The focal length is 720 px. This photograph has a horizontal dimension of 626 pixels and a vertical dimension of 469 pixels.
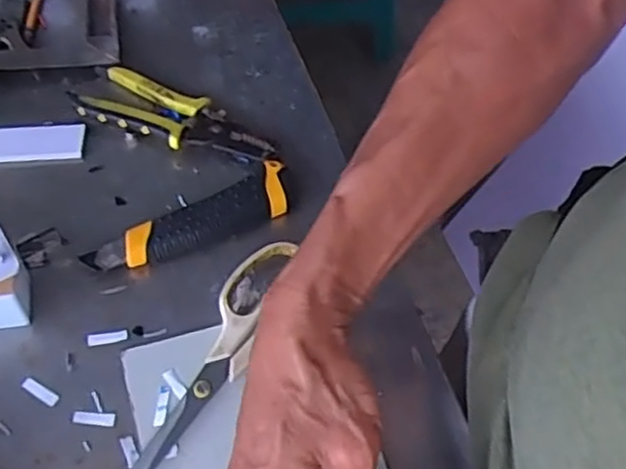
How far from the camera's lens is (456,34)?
1.125ft

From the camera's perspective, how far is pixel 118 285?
0.50 meters

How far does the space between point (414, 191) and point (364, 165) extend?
0.089ft

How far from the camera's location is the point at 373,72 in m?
1.72

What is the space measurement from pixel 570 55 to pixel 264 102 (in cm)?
29.6

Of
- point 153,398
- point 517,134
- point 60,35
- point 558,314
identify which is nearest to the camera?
point 558,314

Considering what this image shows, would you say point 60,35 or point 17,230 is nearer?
point 17,230

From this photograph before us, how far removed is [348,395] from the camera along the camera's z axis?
30.3 cm

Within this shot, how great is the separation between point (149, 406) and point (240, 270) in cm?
10.7

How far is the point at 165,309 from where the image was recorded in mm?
494

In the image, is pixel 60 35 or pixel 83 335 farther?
pixel 60 35

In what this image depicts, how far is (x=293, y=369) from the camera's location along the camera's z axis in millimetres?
302

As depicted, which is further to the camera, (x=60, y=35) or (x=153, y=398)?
(x=60, y=35)

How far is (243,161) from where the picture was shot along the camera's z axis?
0.56 metres

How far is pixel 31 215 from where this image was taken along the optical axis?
52.3cm

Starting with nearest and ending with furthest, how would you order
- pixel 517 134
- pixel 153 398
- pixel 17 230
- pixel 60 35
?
pixel 517 134, pixel 153 398, pixel 17 230, pixel 60 35

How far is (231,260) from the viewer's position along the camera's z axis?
1.707 feet

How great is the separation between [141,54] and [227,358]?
0.29 m

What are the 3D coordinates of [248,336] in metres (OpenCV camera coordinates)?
(-0.043, 0.067, 0.470)

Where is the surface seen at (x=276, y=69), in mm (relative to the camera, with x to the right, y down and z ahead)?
(-31, -143, 619)

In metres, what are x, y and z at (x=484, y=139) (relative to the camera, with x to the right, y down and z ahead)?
(0.084, -0.047, 0.351)

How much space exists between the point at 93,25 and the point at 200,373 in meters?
0.36

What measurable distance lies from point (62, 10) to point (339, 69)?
104.7 cm
